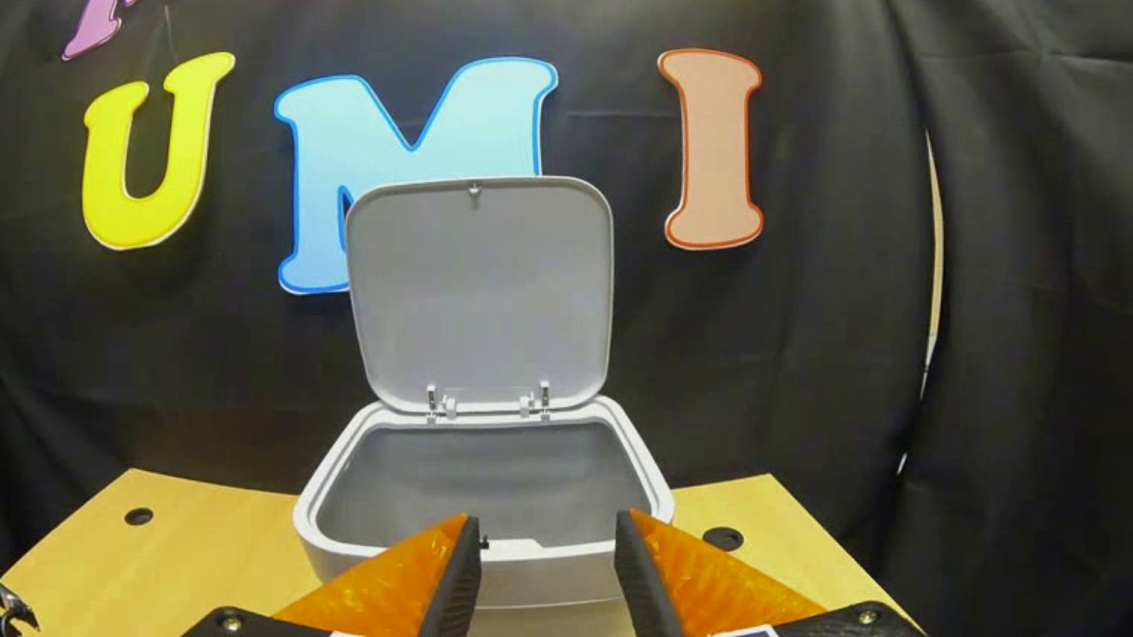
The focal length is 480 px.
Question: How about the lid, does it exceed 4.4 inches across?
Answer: Yes

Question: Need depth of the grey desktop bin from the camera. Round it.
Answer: Around 15 inches

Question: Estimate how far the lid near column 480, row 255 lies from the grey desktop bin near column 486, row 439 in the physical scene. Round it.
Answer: Around 6 inches

